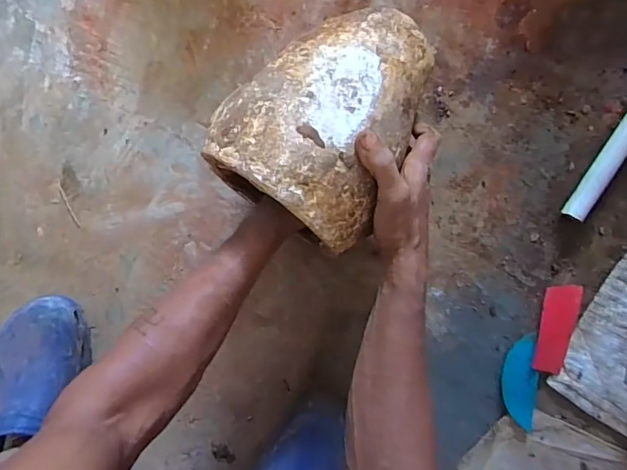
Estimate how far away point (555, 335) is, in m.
0.56
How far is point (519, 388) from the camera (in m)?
0.57
